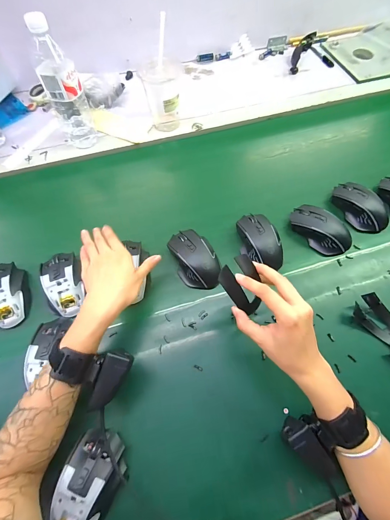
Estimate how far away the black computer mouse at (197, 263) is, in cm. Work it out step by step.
Edge pixels: (184, 230), (207, 289)
Actual size ~ 11.2 cm
Size in pixels = sqrt((207 - 184)**2 + (289 - 230)**2) = 63 px
Focal length ~ 270 px
Distance from the camera = focal length * actual size / size in pixels = 270 * 11.2 / 63 = 48.0 cm
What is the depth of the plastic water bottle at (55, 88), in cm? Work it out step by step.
Edge pixels: (28, 12), (92, 146)
Actual size ~ 29.4 cm
Size in pixels = sqrt((92 - 28)**2 + (146 - 12)**2) = 148 px
Distance from the camera = focal length * actual size / size in pixels = 270 * 29.4 / 148 = 53.6 cm
